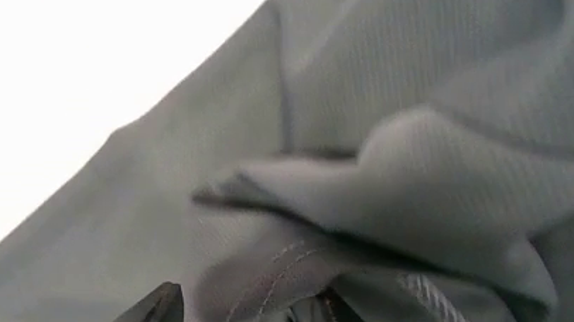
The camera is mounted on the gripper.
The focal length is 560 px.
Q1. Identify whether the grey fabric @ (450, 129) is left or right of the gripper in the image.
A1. right

